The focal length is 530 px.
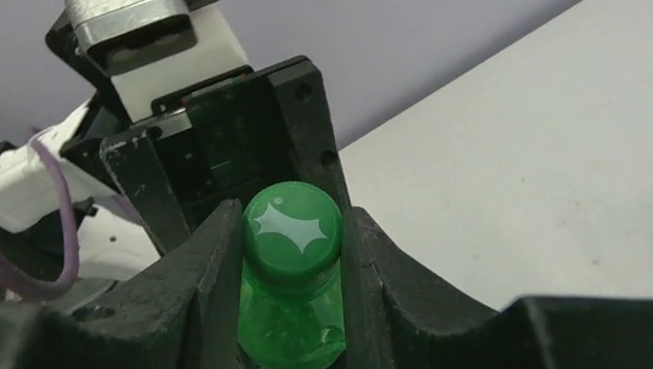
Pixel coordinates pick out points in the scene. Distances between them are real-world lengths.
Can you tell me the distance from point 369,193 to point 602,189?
0.977 ft

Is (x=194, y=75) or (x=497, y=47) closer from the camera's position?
(x=194, y=75)

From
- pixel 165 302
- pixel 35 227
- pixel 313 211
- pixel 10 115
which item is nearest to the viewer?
pixel 165 302

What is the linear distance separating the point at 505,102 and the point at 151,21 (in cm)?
65.9

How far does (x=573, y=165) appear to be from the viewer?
2.154 ft

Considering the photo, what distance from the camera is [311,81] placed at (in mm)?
226

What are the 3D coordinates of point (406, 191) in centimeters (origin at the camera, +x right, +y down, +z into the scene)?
(11.0, 0.8, 74.6)

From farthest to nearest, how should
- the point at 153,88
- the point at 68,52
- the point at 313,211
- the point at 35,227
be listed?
the point at 35,227 → the point at 68,52 → the point at 153,88 → the point at 313,211

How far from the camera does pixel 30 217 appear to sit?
1.556ft

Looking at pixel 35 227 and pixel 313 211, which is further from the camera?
pixel 35 227

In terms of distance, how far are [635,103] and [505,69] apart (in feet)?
0.616

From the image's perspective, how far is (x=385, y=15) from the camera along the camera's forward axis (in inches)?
28.79

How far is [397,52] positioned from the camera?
0.779m

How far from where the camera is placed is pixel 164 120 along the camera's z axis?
224 mm

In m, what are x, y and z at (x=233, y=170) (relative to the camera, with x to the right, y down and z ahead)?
(-0.042, -0.006, 0.235)

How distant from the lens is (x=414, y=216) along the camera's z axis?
71.6 cm

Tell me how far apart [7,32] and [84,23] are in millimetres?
493

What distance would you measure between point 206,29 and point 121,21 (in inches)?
1.68

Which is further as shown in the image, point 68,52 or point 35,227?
point 35,227

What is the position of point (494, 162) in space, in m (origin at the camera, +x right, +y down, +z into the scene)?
(0.223, -0.031, 0.710)

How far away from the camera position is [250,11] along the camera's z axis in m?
0.662

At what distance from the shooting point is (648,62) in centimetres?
69.5

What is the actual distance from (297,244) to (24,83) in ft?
2.040
